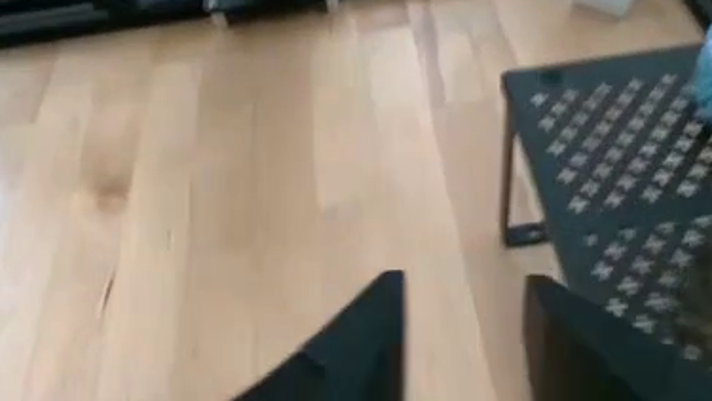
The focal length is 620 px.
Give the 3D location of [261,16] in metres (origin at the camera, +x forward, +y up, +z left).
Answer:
(0.588, 0.173, 0.087)

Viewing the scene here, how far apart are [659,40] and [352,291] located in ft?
1.099

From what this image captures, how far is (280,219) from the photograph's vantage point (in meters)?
0.441

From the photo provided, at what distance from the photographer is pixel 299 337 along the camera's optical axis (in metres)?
0.385

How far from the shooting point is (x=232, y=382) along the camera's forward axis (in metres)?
0.374

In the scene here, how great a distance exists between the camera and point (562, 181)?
10.21 inches

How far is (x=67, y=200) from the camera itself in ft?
1.581

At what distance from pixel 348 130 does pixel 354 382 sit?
42.4 centimetres

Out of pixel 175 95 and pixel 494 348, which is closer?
pixel 494 348

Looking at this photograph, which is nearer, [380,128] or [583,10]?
[380,128]

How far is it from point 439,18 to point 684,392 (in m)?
0.525

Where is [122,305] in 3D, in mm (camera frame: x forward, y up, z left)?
(418, -68, 151)

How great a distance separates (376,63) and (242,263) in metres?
0.211

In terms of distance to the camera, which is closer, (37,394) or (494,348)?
(494,348)

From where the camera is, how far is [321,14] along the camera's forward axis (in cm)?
57.9

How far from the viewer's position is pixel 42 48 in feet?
1.985

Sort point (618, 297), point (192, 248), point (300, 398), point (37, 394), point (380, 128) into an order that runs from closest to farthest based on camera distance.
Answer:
1. point (300, 398)
2. point (618, 297)
3. point (37, 394)
4. point (192, 248)
5. point (380, 128)

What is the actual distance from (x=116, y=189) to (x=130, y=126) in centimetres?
6.6

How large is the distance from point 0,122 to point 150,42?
0.142 metres

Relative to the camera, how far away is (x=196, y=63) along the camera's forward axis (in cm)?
55.9

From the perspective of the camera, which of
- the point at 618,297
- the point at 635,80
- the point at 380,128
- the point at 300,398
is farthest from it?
the point at 380,128

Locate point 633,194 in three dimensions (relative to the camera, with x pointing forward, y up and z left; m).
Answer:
(0.249, 0.002, -0.117)

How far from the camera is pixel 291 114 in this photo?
50.4cm
